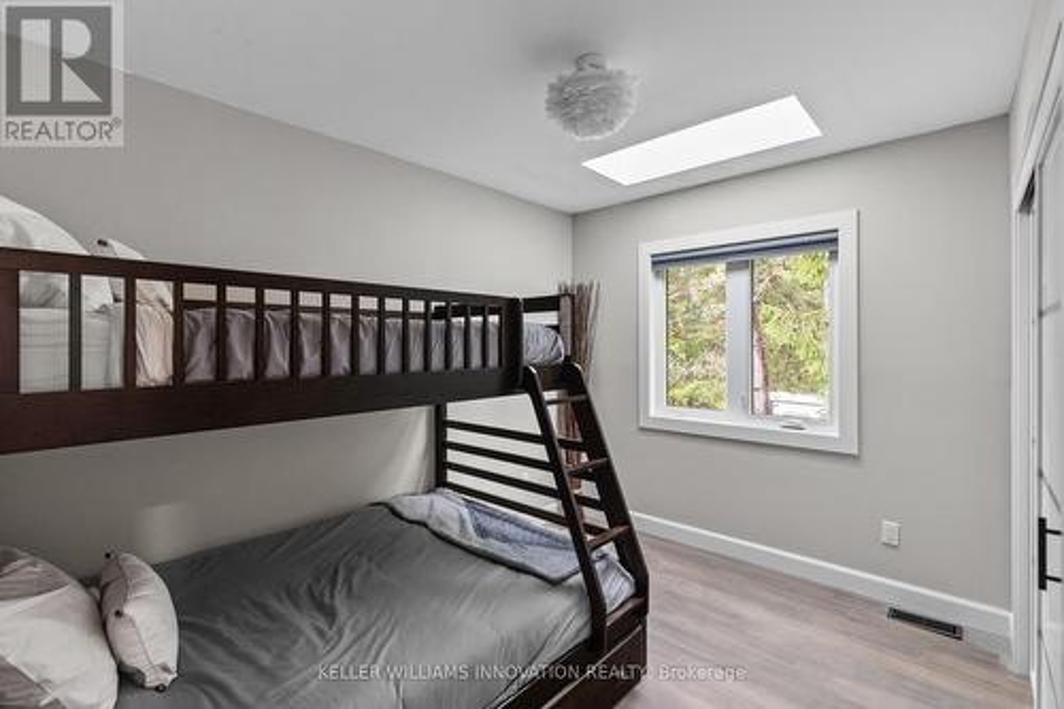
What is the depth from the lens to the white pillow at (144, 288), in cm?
141.5
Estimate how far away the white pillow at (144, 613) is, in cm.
131.0
